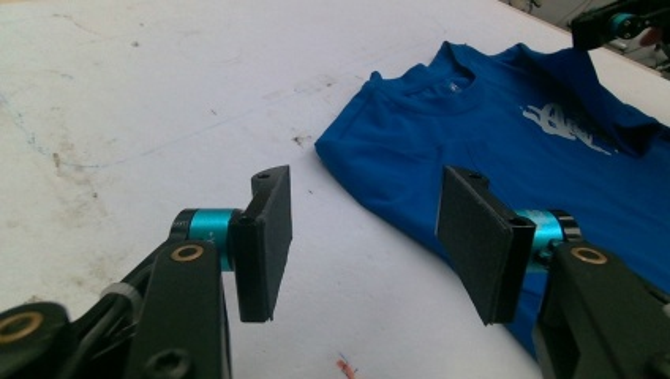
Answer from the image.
> So how far away from us is point (x=398, y=149) in this picture? [mm] A rough figure will do.
Around 228 millimeters.
> Point (x=340, y=90) is how far from the camera? [mm] A rough figure will do.
Around 272 millimeters.
> Is point (x=639, y=30) at less than 400 millimeters from the camera?
Yes.
> i need the depth for point (x=406, y=264)
[mm] A rough figure will do.
Around 174 millimeters.
